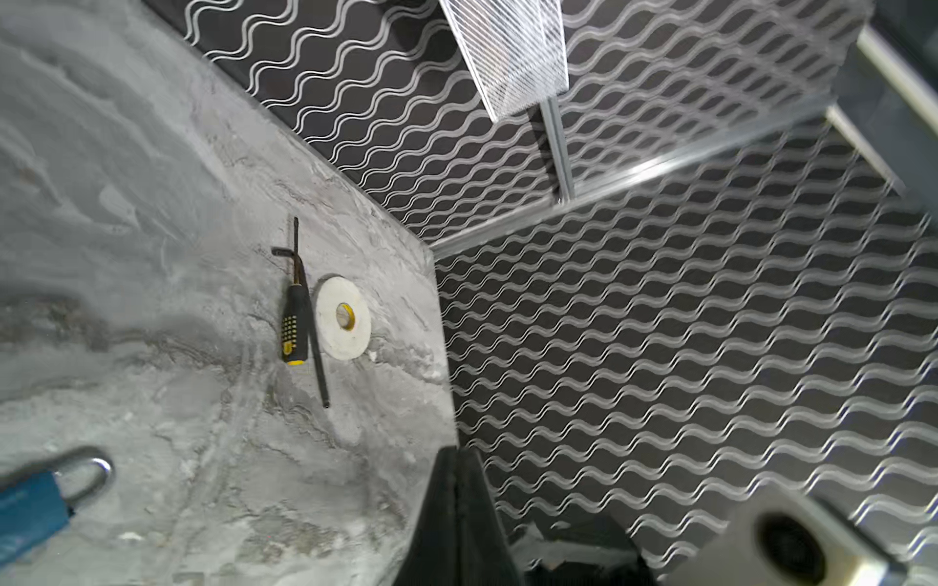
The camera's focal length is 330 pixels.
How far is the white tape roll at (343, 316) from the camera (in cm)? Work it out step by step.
True size ~ 11.9 cm
Edges: (340, 277), (345, 359)
Size in pixels = sqrt((345 - 340)**2 + (359 - 277)**2) = 82 px
Depth = focal length * true size / size in pixels = 330 * 11.9 / 82 = 47.9 cm
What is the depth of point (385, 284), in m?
0.655
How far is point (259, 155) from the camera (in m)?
0.452
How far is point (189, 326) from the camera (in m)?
0.311
